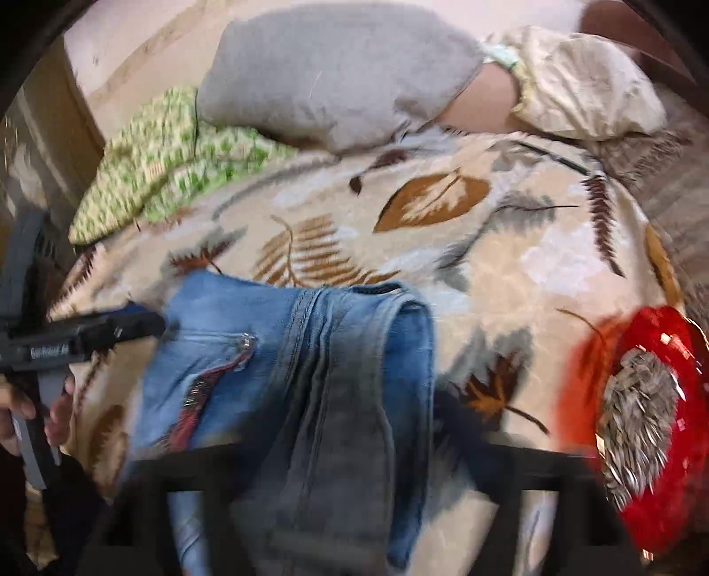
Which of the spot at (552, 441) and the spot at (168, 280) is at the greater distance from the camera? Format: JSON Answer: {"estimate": "spot at (168, 280)"}
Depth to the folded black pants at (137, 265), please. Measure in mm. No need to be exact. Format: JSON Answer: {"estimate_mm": null}
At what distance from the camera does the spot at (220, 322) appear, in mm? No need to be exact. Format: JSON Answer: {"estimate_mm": 170}
